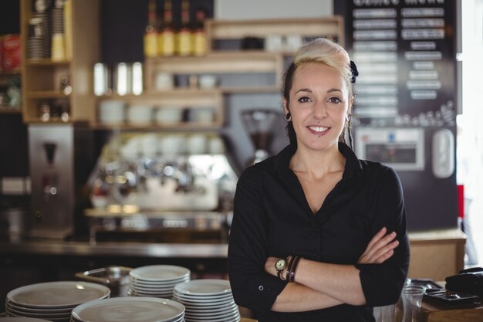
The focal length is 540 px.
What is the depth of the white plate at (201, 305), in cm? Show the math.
Edge pixels: (172, 300), (234, 301)
Physical size ≈ 19.0 cm
Apparent size = √((234 - 172)² + (301 - 300)²) = 62 px
Depth = focal length · physical size / apparent size = 540 · 19.0 / 62 = 165.5 cm
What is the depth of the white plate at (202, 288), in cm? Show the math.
Edge pixels: (174, 288), (230, 286)
Physical size ≈ 18.4 cm
Apparent size = √((230 - 174)² + (288 - 286)²) = 56 px
Depth = focal length · physical size / apparent size = 540 · 18.4 / 56 = 177.4 cm
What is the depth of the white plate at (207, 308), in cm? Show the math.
Edge pixels: (185, 308), (237, 306)
Physical size ≈ 16.3 cm
Apparent size = √((237 - 185)² + (308 - 306)²) = 52 px
Depth = focal length · physical size / apparent size = 540 · 16.3 / 52 = 169.3 cm
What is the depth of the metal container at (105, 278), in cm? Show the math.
Edge pixels: (74, 276), (129, 283)
Physical size ≈ 20.2 cm
Apparent size = √((129 - 74)² + (283 - 276)²) = 55 px
Depth = focal length · physical size / apparent size = 540 · 20.2 / 55 = 198.3 cm
